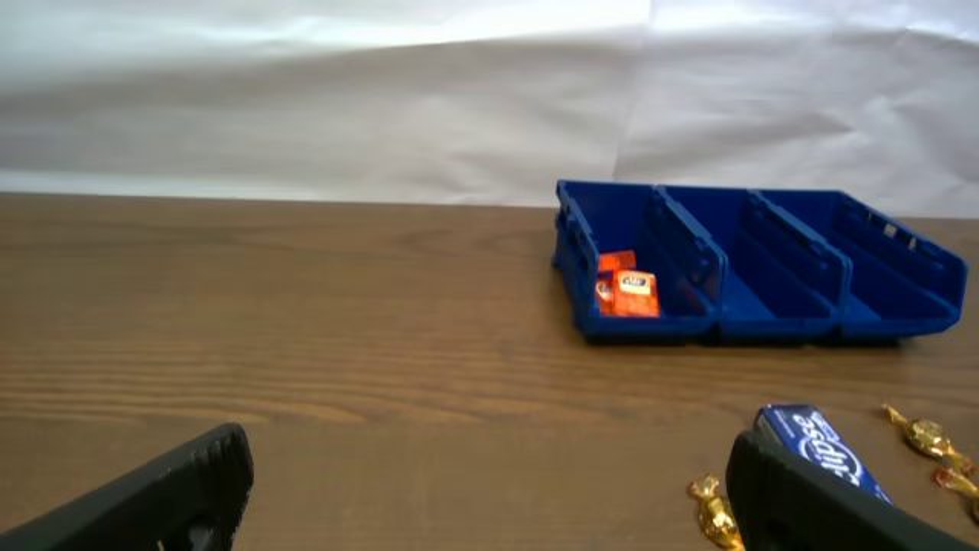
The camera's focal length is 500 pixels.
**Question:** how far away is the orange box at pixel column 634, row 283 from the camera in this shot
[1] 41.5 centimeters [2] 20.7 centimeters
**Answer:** 1

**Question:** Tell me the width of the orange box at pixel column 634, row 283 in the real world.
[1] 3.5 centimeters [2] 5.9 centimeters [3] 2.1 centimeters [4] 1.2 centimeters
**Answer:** 1

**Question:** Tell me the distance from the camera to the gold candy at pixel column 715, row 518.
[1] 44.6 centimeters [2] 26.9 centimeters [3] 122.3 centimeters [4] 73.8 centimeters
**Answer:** 2

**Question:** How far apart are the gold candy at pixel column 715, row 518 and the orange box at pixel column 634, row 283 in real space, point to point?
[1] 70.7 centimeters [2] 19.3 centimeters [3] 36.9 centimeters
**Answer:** 2

